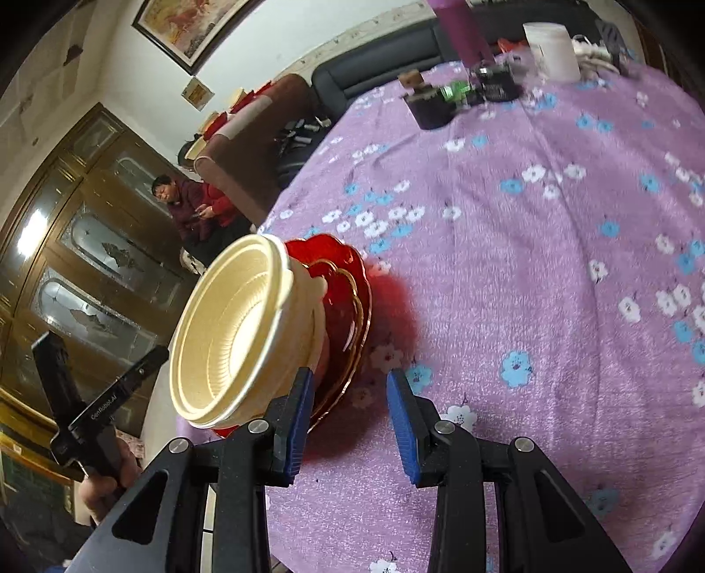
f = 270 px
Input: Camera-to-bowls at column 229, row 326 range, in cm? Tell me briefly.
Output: Looks like 24.0 cm.
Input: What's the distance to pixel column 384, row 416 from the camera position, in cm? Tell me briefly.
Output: Roughly 17.9 cm.
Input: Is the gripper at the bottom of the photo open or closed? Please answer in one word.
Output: Open
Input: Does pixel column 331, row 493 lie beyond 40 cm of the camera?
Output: no
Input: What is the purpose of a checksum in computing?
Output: Detecting errors in data
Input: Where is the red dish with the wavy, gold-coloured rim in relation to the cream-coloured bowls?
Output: The red dish is beneath the cream-coloured bowls, on the table.
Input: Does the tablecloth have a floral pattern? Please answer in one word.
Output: Yes
